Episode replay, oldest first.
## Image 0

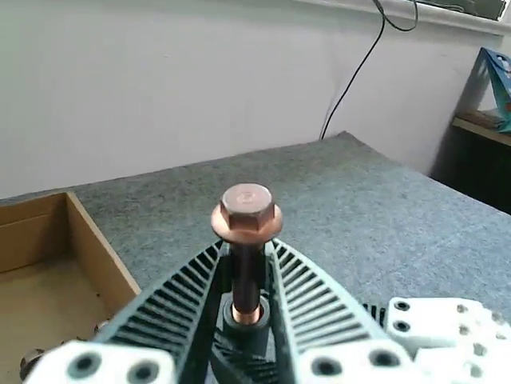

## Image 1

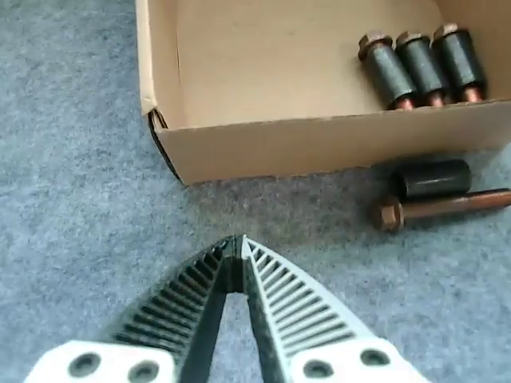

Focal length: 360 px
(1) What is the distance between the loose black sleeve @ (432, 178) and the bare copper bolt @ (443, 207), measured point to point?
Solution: 1.4 cm
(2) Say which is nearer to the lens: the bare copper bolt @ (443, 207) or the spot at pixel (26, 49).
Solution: the bare copper bolt @ (443, 207)
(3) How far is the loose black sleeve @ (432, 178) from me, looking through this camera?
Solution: 17.0 cm
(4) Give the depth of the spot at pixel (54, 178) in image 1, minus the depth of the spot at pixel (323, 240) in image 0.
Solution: -22.4 cm
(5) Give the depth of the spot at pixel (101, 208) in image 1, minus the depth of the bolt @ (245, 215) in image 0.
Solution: 7.9 cm
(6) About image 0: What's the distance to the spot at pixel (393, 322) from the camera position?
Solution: 12.5 cm
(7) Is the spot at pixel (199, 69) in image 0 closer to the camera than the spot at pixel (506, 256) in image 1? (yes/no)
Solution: no
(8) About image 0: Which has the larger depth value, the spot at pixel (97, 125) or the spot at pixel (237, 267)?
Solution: the spot at pixel (97, 125)
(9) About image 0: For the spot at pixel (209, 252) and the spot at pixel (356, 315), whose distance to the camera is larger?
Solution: the spot at pixel (209, 252)
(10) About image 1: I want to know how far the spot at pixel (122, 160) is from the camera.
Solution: 19.3 cm
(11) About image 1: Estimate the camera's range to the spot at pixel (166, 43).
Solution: 17.8 cm
